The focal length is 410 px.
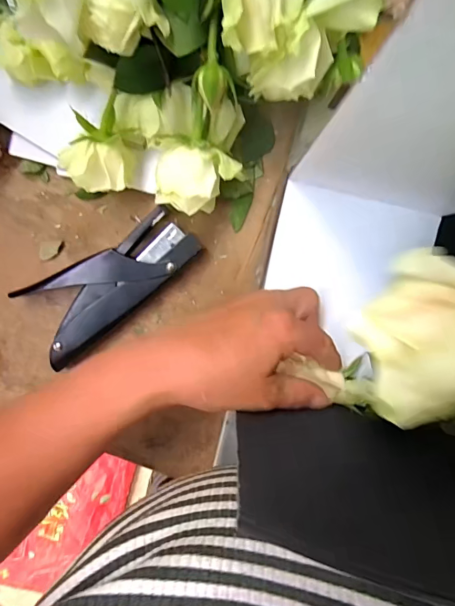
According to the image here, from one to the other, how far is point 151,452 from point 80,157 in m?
0.242

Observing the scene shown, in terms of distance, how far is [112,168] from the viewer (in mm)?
293

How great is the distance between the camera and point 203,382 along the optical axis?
0.723ft

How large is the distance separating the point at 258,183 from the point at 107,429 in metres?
0.222

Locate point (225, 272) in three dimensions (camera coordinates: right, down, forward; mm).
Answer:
(-2, -25, 346)

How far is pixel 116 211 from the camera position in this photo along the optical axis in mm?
339

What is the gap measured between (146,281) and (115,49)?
0.156 metres

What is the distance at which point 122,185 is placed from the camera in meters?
0.300

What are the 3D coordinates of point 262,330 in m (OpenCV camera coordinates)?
(0.020, 0.016, 0.235)

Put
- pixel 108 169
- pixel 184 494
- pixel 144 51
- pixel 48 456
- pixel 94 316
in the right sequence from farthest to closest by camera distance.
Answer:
1. pixel 94 316
2. pixel 108 169
3. pixel 144 51
4. pixel 48 456
5. pixel 184 494

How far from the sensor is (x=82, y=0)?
0.226 meters

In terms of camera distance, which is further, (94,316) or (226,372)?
(94,316)

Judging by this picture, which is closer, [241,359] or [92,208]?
[241,359]

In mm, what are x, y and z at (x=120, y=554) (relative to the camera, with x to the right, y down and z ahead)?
(-43, 101, 166)

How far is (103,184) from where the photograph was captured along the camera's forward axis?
0.295 meters

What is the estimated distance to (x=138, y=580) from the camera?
146 mm

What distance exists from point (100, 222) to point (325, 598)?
292mm

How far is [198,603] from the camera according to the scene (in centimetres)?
14.2

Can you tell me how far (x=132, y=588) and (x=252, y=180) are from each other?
28.3 cm

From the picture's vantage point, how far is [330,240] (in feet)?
1.101

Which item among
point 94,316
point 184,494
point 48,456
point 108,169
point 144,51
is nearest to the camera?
point 184,494

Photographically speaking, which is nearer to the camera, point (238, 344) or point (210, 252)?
point (238, 344)

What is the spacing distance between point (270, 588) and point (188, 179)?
9.26 inches
